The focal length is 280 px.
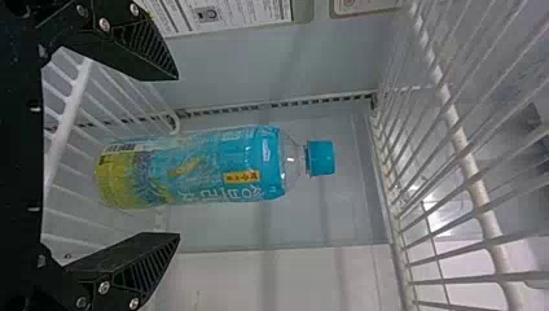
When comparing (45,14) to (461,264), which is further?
(461,264)

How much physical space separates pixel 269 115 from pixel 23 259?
34.3cm

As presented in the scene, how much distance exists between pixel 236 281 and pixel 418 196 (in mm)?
216

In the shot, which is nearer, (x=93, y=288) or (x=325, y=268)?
(x=93, y=288)

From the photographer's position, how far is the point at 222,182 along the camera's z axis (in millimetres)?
228

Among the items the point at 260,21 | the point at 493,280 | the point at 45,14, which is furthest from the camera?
the point at 260,21

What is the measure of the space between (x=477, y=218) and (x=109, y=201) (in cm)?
27.4

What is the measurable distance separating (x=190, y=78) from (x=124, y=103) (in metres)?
0.079

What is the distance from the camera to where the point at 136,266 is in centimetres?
12.4

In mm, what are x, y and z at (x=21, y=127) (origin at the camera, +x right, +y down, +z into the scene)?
(-71, -7, 77)

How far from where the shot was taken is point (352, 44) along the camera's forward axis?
0.988 feet

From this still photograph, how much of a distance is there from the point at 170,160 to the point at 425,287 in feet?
0.855

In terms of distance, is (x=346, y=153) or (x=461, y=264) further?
(x=346, y=153)

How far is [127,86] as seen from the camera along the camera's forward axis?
0.988 feet

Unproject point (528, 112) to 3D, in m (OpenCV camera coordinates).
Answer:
(0.321, -0.054, 0.358)

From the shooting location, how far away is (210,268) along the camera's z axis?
329 mm

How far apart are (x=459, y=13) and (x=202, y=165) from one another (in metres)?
0.208

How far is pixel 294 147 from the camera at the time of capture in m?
0.241

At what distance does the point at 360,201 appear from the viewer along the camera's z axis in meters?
0.365

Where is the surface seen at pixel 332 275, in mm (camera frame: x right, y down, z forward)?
(59, 134, 311)

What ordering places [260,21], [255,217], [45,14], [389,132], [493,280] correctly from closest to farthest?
1. [45,14]
2. [493,280]
3. [260,21]
4. [389,132]
5. [255,217]

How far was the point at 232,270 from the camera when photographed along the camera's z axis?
1.067 ft

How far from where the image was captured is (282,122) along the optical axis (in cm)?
41.4
